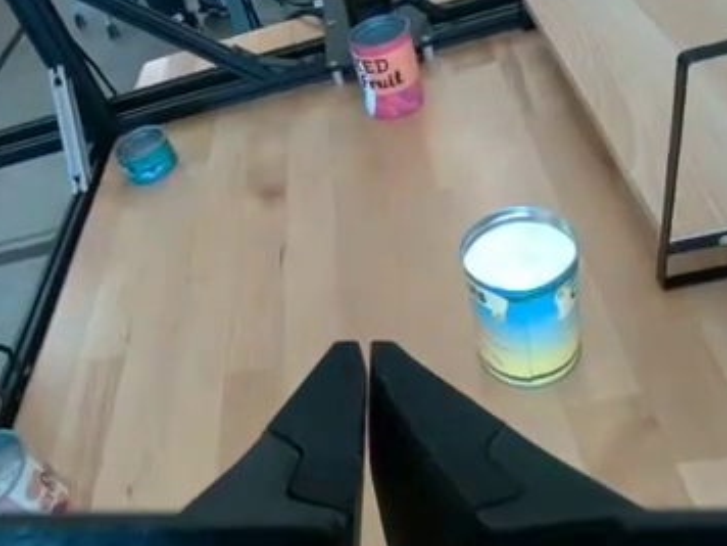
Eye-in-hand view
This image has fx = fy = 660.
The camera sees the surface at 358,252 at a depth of 22.4 inches.
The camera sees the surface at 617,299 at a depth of 18.7 inches.
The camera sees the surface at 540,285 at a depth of 15.0 inches.
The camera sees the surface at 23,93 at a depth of 119.9 inches.
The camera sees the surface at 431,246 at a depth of 21.8 inches.
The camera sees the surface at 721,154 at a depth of 19.0 inches.
